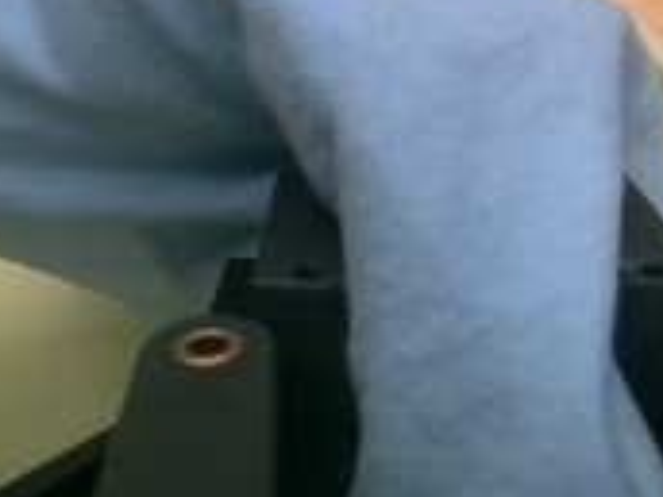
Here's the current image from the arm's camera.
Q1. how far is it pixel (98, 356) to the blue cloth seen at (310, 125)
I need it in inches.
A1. ~7.2 in

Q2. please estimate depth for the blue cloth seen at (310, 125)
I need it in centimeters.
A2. ~8.2 cm

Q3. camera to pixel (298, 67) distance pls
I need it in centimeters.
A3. ~8.1 cm

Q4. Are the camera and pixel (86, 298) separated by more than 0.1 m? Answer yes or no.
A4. yes

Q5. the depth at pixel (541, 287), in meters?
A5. ~0.073 m

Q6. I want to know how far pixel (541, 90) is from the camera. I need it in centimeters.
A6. ~8.4 cm

